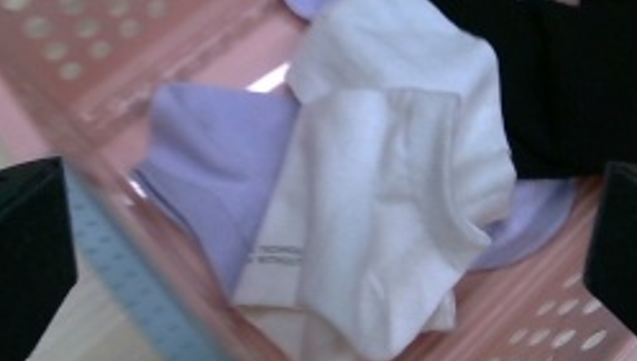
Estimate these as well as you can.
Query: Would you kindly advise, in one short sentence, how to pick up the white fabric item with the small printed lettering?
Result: Pinch a fold of the fabric gently and lift it slowly so that it doesn't drag the other items along.
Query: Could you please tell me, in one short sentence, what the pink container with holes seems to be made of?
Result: It seems to be made of plastic.
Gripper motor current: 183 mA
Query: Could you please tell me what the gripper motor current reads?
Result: It reads 183 mA.
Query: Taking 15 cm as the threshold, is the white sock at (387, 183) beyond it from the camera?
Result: yes
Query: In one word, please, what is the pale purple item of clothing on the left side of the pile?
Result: Sock
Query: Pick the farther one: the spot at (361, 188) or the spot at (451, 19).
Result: the spot at (451, 19)
